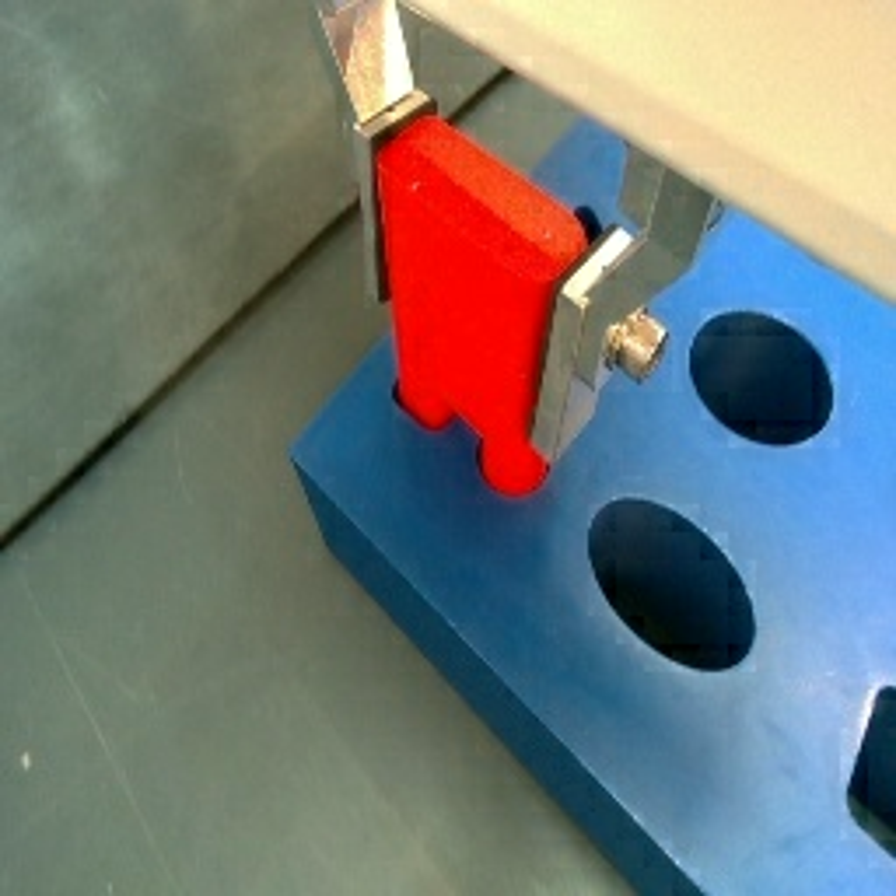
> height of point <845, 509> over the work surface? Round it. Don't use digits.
five centimetres
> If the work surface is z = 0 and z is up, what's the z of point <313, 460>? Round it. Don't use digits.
five centimetres
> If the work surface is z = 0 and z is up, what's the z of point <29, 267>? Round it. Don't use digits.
five centimetres
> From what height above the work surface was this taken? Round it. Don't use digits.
nineteen centimetres
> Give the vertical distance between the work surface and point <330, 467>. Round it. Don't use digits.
five centimetres
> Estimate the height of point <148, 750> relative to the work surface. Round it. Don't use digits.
zero centimetres
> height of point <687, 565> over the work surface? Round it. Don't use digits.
three centimetres
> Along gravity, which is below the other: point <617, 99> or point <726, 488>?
point <726, 488>
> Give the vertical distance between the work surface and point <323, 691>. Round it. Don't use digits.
zero centimetres
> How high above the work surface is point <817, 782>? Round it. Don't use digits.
five centimetres
